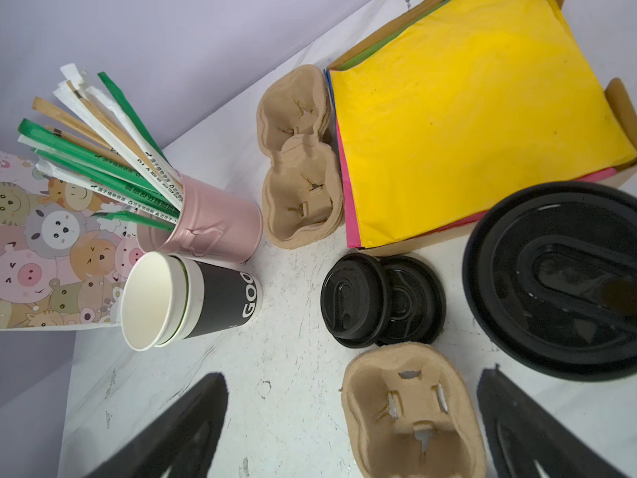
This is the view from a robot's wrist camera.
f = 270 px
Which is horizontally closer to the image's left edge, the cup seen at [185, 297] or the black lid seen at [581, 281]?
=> The cup
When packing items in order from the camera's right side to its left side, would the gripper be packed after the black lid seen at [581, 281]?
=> Yes
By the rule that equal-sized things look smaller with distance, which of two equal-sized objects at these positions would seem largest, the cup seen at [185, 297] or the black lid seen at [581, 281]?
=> The black lid
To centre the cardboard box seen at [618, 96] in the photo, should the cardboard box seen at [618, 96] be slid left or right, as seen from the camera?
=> Left
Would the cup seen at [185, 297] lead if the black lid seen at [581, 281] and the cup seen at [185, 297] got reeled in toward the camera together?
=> No
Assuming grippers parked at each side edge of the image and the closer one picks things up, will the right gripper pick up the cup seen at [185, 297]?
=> No
